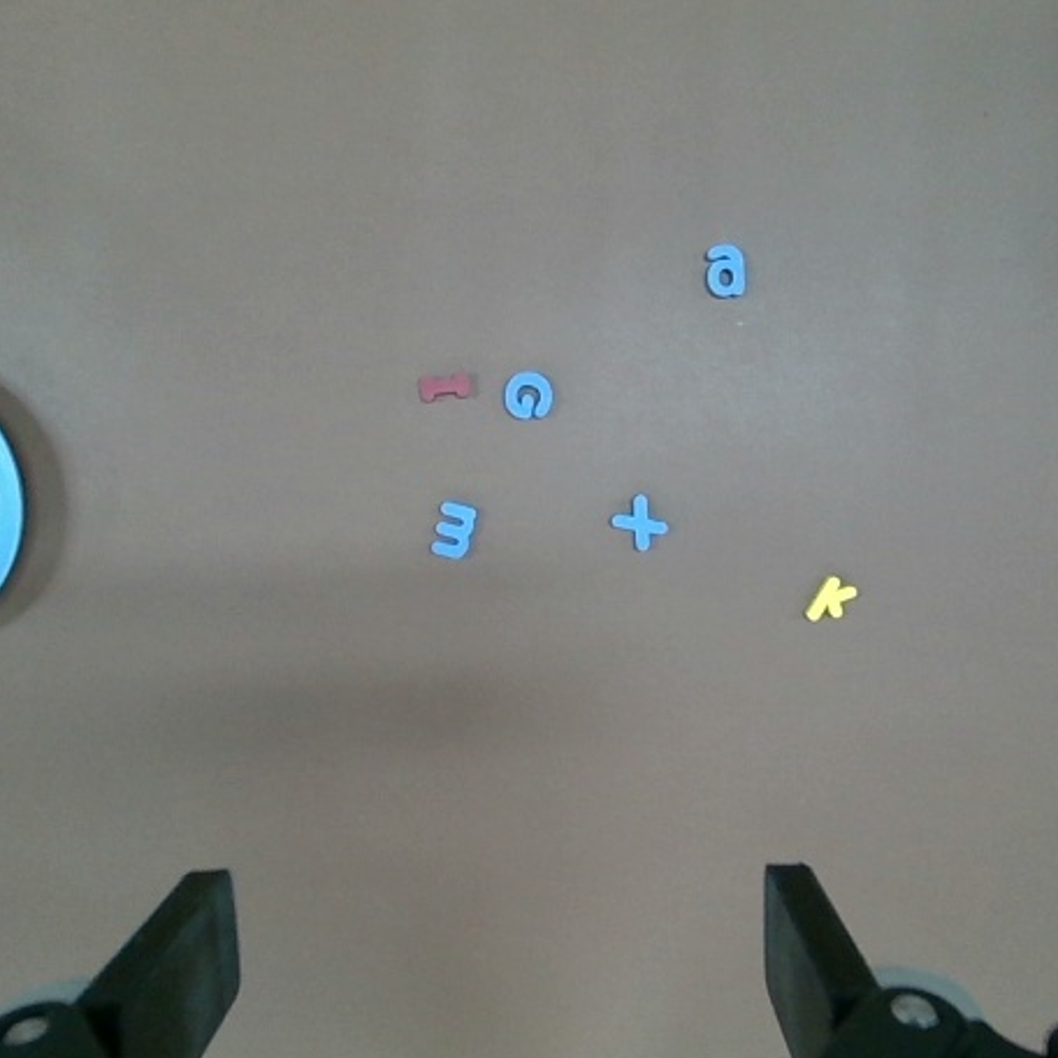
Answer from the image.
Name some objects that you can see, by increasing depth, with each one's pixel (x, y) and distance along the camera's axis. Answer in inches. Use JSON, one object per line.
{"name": "blue letter a", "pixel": [727, 272], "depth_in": 23.4}
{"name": "blue plus sign", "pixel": [643, 530], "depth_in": 24.1}

